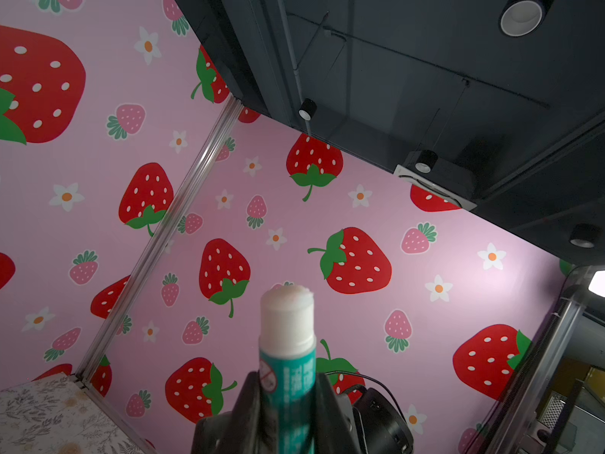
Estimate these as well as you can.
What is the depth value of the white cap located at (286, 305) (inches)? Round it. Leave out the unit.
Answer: 3
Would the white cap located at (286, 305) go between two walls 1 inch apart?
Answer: yes
